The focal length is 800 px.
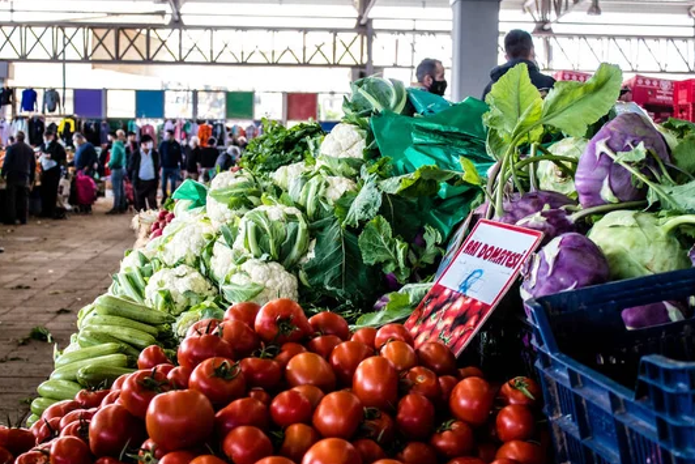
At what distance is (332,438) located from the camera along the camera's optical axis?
1.49m

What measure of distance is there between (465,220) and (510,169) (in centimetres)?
46

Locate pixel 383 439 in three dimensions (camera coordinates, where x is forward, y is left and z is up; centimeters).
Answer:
(159, -7, -41)

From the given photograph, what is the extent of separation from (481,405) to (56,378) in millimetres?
1680

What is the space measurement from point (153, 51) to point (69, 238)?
11.9 meters

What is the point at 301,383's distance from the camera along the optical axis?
5.55 feet

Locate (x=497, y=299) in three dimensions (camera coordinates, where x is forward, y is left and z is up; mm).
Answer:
(1910, -355, -161)

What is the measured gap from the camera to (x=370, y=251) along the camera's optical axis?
2.74 metres

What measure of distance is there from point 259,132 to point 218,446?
68.1ft

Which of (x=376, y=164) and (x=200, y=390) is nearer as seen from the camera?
(x=200, y=390)

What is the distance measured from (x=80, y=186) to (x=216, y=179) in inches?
549

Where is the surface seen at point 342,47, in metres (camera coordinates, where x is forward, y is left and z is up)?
(21.18, 0.12, 4.85)

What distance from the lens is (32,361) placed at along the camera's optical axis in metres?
5.35

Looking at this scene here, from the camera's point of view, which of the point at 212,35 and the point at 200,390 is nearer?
the point at 200,390

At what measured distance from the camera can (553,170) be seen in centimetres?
233

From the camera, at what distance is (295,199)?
11.1ft

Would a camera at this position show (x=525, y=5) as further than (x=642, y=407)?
Yes

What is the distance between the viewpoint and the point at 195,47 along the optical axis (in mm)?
20689

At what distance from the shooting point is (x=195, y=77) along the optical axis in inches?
957

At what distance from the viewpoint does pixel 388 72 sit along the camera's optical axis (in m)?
22.5

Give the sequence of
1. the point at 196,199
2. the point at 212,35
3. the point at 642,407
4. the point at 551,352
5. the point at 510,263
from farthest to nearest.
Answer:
the point at 212,35 → the point at 196,199 → the point at 510,263 → the point at 551,352 → the point at 642,407

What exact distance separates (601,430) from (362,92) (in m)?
2.68

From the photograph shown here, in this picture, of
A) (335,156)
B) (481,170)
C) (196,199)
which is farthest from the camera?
(196,199)
